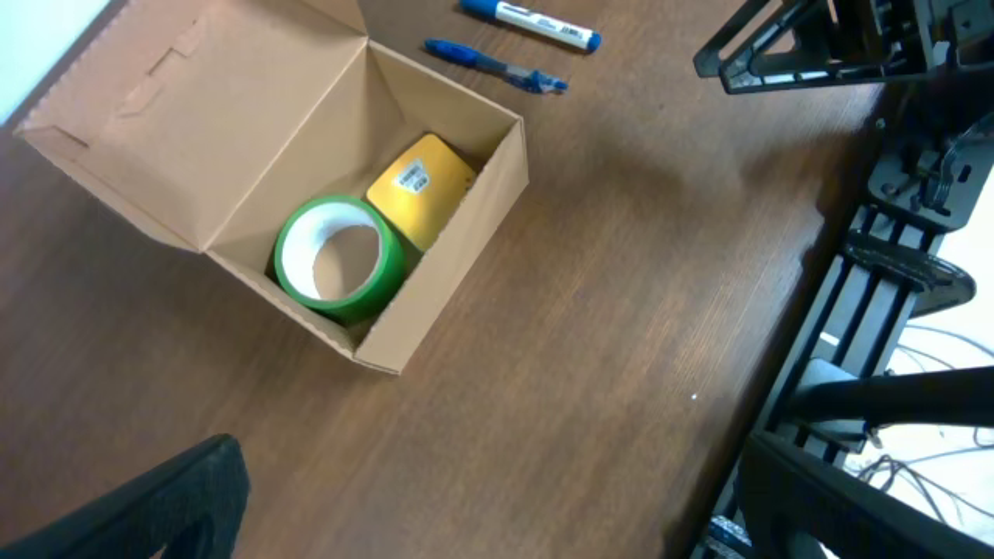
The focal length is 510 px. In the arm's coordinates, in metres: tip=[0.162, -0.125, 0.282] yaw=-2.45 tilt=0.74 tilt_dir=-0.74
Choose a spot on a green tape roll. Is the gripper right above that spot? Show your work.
Green tape roll: pixel (330, 215)
Where the gripper would land: (542, 430)
Gap right in the picture ~ -0.167 m
Gap up in the picture ~ 0.164 m
Picture right, in the arm's axes = (cos(yaw), sin(yaw)) = (cos(-2.45), sin(-2.45)) = (-0.770, -0.638)
Picture up, in the arm's axes = (-sin(yaw), cos(yaw)) = (0.638, -0.770)
Move = gap right * picture right + gap up * picture up = -0.167 * (-0.770, -0.638) + 0.164 * (0.638, -0.770) = (0.233, -0.020) m
New position = tip + move = (0.162, -0.125) + (0.233, -0.020) = (0.395, -0.145) m
Length of the move = sqrt(0.233**2 + (-0.020)**2) = 0.234 m
Lined up (within 0.02 m)? 0.234 >= 0.02, so no
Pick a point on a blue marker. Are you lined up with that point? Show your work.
Blue marker: pixel (536, 83)
Where the gripper would land: (542, 430)
Gap right in the picture ~ -0.002 m
Gap up in the picture ~ 0.296 m
Picture right, in the arm's axes = (cos(yaw), sin(yaw)) = (cos(-2.45), sin(-2.45)) = (-0.770, -0.638)
Picture up, in the arm's axes = (-sin(yaw), cos(yaw)) = (0.638, -0.770)
Move = gap right * picture right + gap up * picture up = -0.002 * (-0.770, -0.638) + 0.296 * (0.638, -0.770) = (0.190, -0.227) m
New position = tip + move = (0.162, -0.125) + (0.190, -0.227) = (0.352, -0.352) m
Length of the move = sqrt(0.190**2 + (-0.227)**2) = 0.296 m
Lined up (within 0.02 m)? 0.296 >= 0.02, so no
